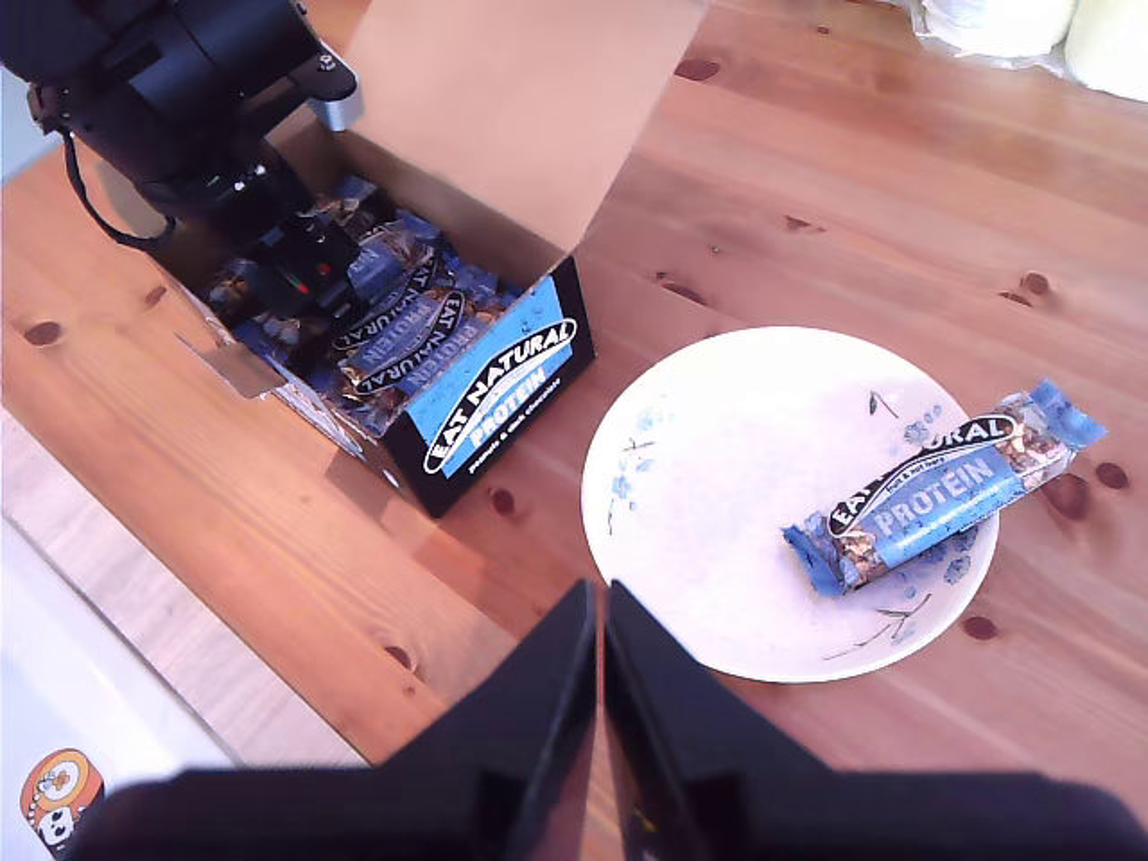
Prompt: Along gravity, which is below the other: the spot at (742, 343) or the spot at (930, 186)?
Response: the spot at (930, 186)

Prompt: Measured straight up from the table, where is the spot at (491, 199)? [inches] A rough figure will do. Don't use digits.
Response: four inches

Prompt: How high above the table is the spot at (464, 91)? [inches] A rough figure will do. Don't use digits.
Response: five inches

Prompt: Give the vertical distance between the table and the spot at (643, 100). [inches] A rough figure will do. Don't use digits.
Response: five inches

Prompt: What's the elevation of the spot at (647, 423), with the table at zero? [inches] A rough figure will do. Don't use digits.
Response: one inch

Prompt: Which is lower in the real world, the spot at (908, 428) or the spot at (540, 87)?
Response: the spot at (908, 428)

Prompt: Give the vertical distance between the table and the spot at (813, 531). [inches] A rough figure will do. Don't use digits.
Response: one inch

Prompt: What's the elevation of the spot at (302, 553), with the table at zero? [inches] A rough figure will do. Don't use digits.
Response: zero inches

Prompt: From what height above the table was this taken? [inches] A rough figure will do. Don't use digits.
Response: fifteen inches

